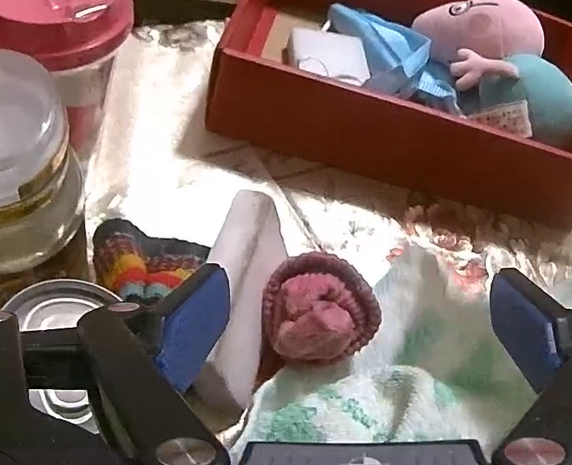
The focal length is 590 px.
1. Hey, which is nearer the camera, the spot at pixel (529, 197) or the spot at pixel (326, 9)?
The spot at pixel (529, 197)
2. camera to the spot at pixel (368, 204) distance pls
38.3 cm
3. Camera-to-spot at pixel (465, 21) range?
40.9 cm
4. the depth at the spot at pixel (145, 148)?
36.7 cm
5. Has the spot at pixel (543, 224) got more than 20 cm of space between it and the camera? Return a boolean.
True
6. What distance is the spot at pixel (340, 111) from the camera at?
35.4 cm
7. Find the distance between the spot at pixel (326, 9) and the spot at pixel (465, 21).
13.1 cm
